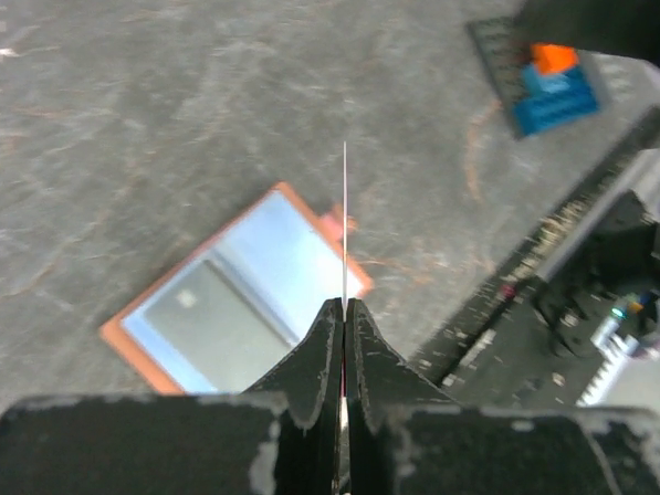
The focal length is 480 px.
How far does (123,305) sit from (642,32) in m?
0.30

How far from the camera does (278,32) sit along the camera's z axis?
1.259ft

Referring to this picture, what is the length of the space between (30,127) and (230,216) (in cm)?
13.2

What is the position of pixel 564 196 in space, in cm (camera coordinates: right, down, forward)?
(23.7, -5.2, 47.2)

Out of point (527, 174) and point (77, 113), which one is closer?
point (77, 113)

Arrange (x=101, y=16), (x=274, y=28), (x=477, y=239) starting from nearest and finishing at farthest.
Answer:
(x=101, y=16)
(x=274, y=28)
(x=477, y=239)

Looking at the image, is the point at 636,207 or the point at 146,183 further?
the point at 636,207

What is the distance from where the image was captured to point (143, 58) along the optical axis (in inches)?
13.35

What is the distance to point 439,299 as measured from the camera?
0.39 metres

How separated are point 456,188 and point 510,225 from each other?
0.217 ft

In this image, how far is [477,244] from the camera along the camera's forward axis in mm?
417

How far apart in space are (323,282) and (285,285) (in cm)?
2.7

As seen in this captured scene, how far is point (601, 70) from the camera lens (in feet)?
1.50

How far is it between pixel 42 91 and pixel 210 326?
7.22 inches

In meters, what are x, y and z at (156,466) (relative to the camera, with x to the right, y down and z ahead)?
(-0.011, 0.014, 0.031)

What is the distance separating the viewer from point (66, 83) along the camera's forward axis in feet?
1.04

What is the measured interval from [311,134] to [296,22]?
0.318ft

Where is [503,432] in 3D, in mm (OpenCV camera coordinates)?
(12, 12, 31)

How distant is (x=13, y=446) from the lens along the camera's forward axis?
0.03 m

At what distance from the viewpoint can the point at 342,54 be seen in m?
0.40

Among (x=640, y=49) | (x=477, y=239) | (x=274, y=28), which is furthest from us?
(x=477, y=239)

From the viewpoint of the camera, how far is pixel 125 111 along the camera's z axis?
328mm
